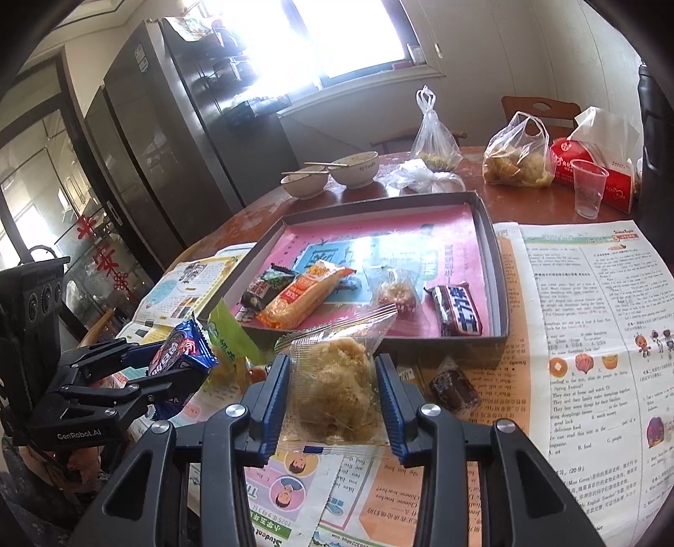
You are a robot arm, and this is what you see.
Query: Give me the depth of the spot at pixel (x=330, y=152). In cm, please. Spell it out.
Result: One hundred thirty-one centimetres
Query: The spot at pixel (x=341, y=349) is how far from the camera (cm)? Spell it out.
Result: Eleven centimetres
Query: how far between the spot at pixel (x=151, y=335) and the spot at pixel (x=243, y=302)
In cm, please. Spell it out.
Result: Twenty-four centimetres
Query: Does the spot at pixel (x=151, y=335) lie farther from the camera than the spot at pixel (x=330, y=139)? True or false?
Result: False
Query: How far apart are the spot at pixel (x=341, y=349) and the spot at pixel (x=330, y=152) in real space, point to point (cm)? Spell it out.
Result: One hundred forty-six centimetres
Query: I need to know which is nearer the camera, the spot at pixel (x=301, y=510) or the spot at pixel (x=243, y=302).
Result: The spot at pixel (x=301, y=510)
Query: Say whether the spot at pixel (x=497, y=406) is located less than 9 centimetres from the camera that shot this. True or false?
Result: False
